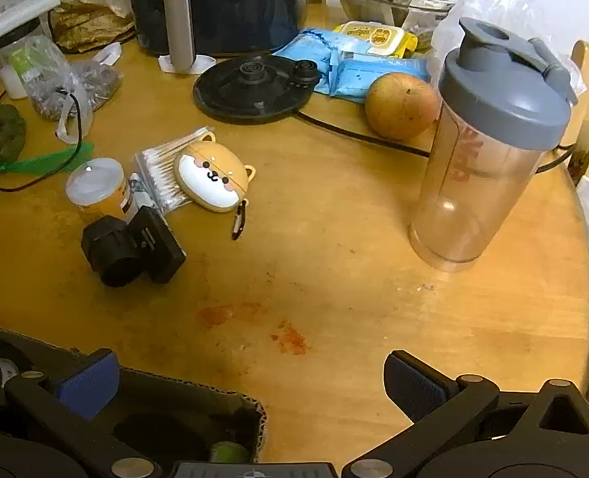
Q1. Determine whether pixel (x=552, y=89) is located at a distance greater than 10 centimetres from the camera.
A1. yes

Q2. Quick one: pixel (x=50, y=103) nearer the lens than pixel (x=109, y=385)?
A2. no

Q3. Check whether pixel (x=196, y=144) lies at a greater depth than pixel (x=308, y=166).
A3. no

